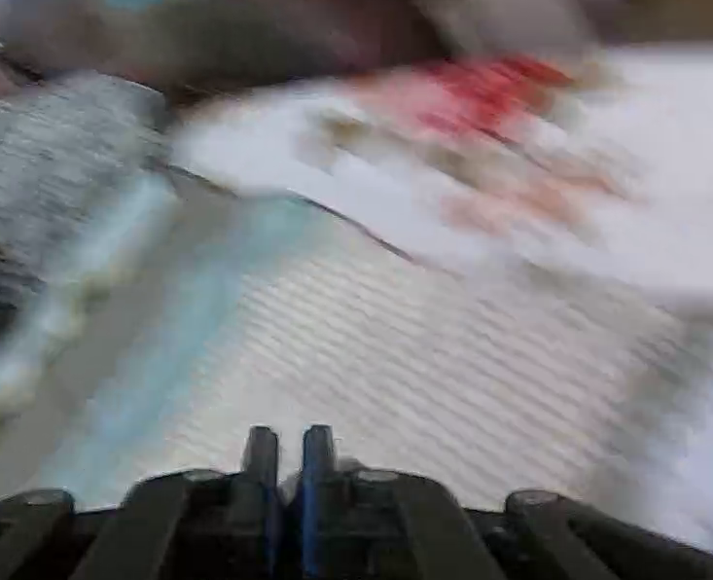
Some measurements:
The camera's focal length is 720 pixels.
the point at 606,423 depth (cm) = 23.6
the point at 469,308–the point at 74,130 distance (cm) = 52.0
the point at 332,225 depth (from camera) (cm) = 42.4
